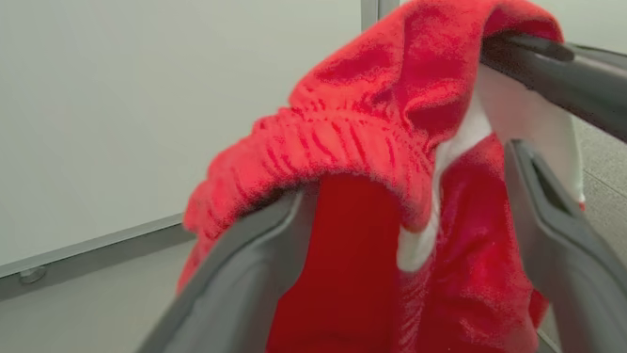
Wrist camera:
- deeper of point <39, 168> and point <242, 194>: Point <39, 168>.
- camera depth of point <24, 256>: 781 millimeters.
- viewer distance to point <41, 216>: 758 millimeters.
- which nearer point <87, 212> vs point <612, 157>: Point <612, 157>.
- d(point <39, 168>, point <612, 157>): 751 millimeters.
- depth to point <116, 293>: 821 millimeters.
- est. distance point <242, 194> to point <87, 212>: 773 millimeters.
